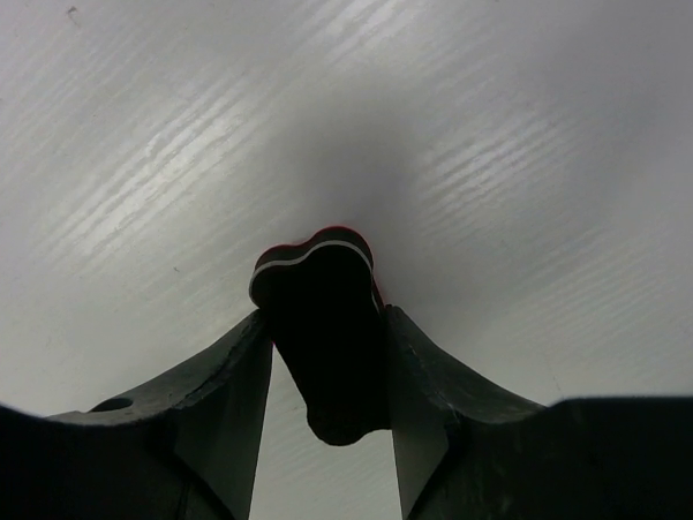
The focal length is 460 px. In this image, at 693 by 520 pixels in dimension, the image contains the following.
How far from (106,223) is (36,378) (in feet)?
0.245

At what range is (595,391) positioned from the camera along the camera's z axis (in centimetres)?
16.8

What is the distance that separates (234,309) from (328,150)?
0.212 ft

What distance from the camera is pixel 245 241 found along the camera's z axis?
0.152 meters

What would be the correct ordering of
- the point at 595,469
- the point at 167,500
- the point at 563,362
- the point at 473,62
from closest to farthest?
the point at 595,469, the point at 167,500, the point at 473,62, the point at 563,362

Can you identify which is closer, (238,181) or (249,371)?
(249,371)

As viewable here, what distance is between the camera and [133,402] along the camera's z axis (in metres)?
0.074

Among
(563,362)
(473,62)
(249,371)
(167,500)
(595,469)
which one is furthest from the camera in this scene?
(563,362)

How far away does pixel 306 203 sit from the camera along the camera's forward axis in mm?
147

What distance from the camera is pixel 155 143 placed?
0.141m

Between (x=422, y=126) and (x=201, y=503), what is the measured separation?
0.112 m

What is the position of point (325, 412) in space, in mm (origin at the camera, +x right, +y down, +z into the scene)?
(-7, 51, 152)

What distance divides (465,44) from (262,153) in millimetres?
68

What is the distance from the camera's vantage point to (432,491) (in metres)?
0.070

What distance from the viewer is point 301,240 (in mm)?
151

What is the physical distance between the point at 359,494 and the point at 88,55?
0.614 ft

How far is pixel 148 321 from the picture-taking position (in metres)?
0.164

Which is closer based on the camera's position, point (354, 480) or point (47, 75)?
point (47, 75)

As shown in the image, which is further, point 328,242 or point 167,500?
point 328,242

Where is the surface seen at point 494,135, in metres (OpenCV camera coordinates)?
(0.045, -0.038, 0.138)

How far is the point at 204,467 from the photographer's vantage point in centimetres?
7.4

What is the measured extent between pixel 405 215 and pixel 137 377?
0.118 m

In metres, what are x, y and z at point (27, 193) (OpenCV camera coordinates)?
(-0.105, -0.022, 0.148)
